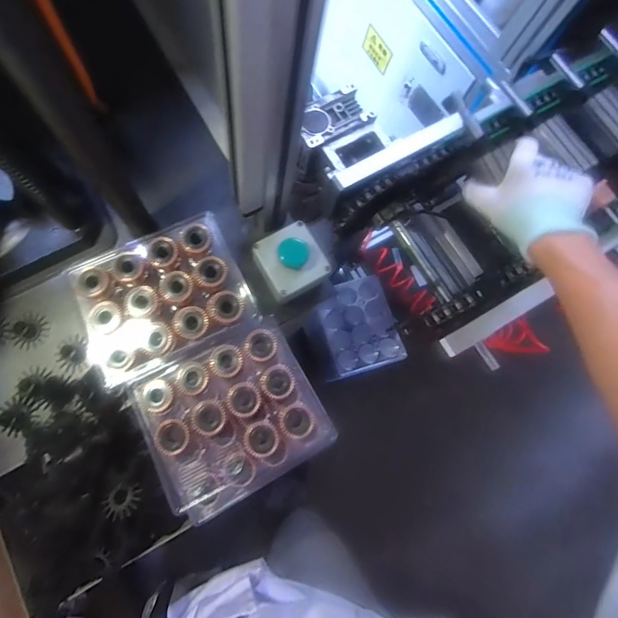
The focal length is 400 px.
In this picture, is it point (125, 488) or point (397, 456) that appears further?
point (397, 456)

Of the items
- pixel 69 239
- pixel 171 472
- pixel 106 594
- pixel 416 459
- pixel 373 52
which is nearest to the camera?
pixel 171 472

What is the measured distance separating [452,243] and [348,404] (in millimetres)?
892

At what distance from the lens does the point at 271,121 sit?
0.330 metres

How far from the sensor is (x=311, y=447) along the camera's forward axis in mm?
504

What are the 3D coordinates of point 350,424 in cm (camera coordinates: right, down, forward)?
(14.1, 41.0, 153.9)

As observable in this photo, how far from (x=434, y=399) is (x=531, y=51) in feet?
3.304

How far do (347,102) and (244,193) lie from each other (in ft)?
0.958

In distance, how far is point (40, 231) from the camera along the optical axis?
0.506 m

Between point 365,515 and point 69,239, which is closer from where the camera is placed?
point 69,239

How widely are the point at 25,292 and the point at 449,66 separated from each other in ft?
3.039

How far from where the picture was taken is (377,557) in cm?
143.3

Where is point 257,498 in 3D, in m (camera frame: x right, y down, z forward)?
(-0.132, 0.453, 1.014)

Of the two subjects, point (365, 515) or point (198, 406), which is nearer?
point (198, 406)

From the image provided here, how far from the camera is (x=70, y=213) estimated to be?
0.520 metres

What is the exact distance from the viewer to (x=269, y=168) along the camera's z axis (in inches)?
16.09

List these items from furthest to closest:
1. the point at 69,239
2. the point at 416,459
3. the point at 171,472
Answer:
the point at 416,459 → the point at 69,239 → the point at 171,472

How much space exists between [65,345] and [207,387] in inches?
8.15

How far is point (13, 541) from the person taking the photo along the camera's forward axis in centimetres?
47.6

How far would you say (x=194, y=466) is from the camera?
47.2cm

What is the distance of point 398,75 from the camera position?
100.9 cm

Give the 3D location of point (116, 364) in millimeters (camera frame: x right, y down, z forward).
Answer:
(-218, 62, 441)

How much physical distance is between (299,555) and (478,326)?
0.459 metres
